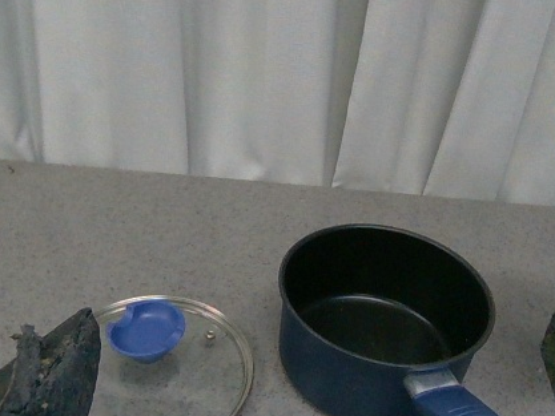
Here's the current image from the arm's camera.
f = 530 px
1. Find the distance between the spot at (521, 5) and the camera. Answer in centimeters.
58.1cm
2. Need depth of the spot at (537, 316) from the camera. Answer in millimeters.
534mm
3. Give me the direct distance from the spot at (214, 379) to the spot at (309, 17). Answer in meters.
0.406m
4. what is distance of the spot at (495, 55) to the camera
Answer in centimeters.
61.0cm
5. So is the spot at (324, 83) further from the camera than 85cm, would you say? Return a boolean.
false
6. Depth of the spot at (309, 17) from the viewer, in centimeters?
60.7cm
